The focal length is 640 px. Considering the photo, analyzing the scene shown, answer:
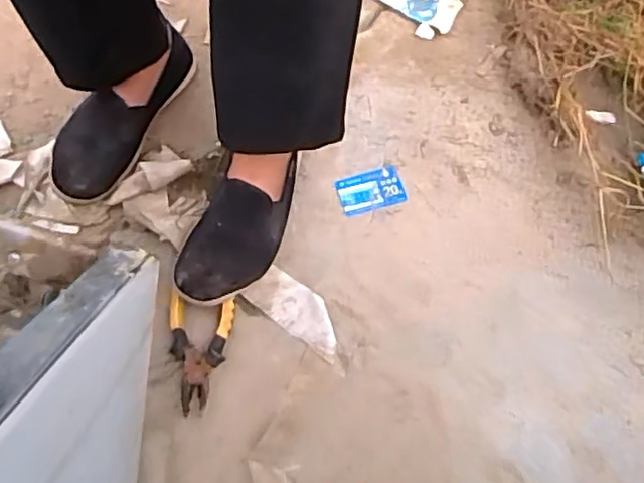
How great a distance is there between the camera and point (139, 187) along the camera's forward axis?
0.83m

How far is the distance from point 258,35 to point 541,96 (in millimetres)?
480

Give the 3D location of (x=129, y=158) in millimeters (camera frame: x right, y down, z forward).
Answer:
(-253, -109, 835)

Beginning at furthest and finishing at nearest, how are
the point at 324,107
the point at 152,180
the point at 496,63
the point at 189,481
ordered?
the point at 496,63 > the point at 152,180 > the point at 189,481 > the point at 324,107

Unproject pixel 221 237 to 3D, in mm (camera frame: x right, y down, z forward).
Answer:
(-120, -4, 761)

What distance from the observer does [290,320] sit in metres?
0.78

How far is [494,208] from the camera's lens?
863 mm

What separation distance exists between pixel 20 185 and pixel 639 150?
2.679ft

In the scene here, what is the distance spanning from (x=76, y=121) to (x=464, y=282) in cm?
54.5

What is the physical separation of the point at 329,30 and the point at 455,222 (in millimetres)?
397

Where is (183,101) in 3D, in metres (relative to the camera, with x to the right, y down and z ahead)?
(-0.199, -0.202, 0.915)

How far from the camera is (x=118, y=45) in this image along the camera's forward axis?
76.0cm

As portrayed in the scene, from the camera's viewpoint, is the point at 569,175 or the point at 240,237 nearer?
the point at 240,237

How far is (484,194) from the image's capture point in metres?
0.87

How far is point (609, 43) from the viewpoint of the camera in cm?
87.1

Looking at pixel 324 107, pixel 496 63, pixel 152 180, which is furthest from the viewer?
pixel 496 63

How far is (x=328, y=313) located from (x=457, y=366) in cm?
16.9

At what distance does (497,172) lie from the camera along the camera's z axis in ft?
2.88

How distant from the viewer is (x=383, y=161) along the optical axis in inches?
34.55

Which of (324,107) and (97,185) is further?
(97,185)

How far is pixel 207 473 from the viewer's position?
2.369ft

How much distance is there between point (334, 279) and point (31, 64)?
540mm

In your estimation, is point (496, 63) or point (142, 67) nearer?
point (142, 67)
